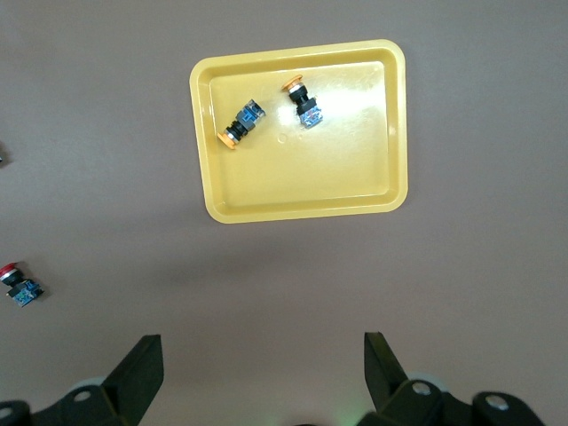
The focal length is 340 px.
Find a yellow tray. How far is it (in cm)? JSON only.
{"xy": [342, 166], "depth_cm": 57.5}
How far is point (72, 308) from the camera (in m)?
0.657
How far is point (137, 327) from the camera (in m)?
0.656
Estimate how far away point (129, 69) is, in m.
0.562
